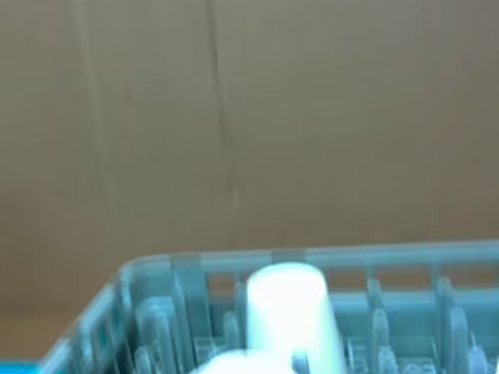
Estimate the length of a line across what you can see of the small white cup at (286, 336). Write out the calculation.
Actual size ≈ 6.6 cm
Edge pixels: (248, 346), (336, 325)
Apparent size = √((336 − 248)² + (346 − 325)²) = 90 px
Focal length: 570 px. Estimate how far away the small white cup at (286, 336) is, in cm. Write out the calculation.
Depth = focal length × actual size ÷ apparent size = 570 × 6.6 ÷ 90 = 41.8 cm
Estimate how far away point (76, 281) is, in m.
0.710
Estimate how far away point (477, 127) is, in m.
0.532
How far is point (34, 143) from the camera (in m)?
0.663
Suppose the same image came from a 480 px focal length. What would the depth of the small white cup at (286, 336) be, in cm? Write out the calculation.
Depth = focal length × actual size ÷ apparent size = 480 × 6.6 ÷ 90 = 35.2 cm
